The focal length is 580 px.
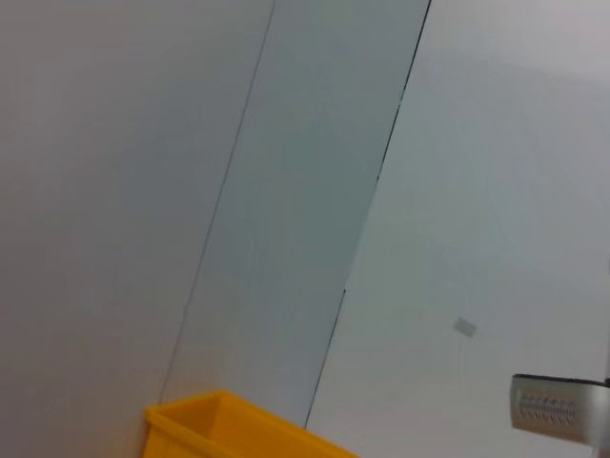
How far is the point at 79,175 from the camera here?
1.423 feet

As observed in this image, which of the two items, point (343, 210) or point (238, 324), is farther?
point (343, 210)

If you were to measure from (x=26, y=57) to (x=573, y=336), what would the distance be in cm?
76.3

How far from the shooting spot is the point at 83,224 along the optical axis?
1.470 ft

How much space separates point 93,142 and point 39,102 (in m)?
0.055

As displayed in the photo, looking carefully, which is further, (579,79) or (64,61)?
(579,79)

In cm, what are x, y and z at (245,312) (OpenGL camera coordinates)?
(-6.3, -9.6, -69.4)

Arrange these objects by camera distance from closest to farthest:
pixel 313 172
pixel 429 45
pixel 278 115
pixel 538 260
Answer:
1. pixel 278 115
2. pixel 313 172
3. pixel 538 260
4. pixel 429 45

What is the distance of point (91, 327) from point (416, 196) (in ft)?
1.927

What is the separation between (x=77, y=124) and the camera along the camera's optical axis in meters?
0.421

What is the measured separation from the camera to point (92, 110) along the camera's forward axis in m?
0.430

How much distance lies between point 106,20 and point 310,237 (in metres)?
0.435

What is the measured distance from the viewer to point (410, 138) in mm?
941

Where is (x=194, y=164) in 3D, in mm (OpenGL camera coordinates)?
(-97, 63, -545)

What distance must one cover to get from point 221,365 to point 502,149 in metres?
0.530

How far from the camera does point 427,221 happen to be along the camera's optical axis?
0.916 meters

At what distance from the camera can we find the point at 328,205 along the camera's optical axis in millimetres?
822

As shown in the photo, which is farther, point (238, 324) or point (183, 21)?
point (238, 324)

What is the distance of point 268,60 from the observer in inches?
23.96

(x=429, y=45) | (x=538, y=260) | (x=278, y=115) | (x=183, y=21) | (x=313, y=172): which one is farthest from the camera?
(x=429, y=45)

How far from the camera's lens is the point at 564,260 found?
83.8 cm

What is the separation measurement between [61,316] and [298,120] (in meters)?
0.362

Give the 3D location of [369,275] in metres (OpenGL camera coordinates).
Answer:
(0.115, -0.070, -0.943)
